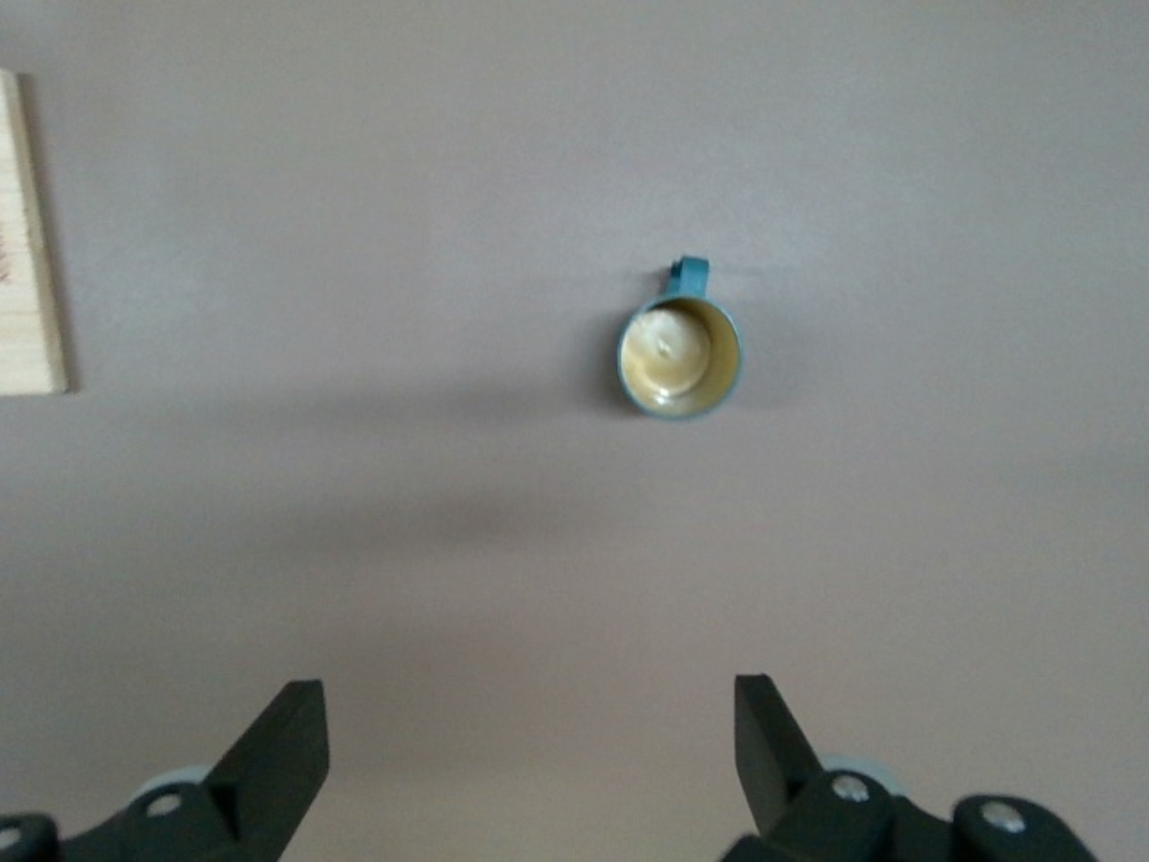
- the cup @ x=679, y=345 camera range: 540 mm
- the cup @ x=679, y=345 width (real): 94 mm
